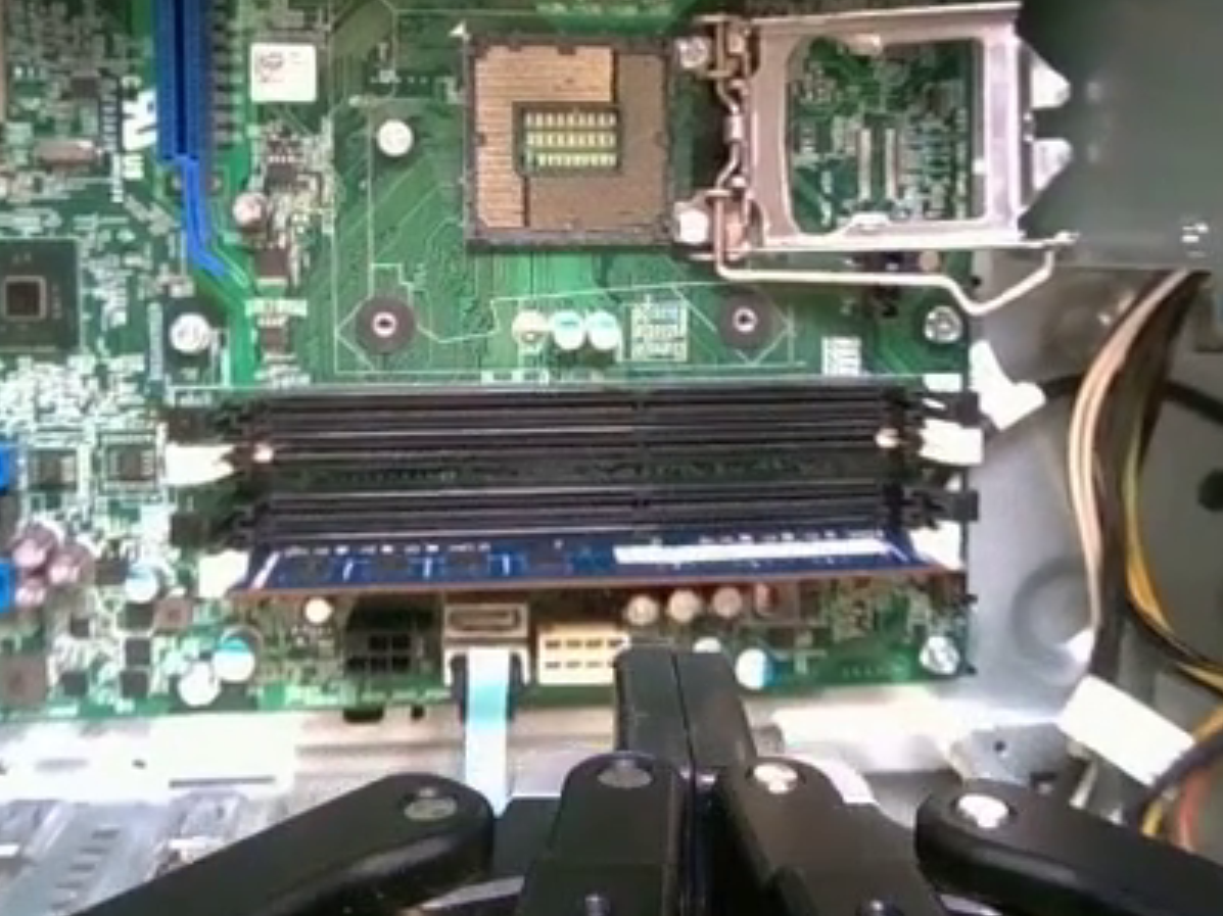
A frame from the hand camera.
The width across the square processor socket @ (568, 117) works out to 40 mm.
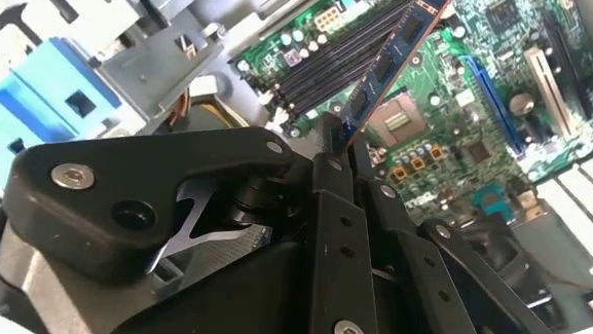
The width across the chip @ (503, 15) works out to 21 mm.
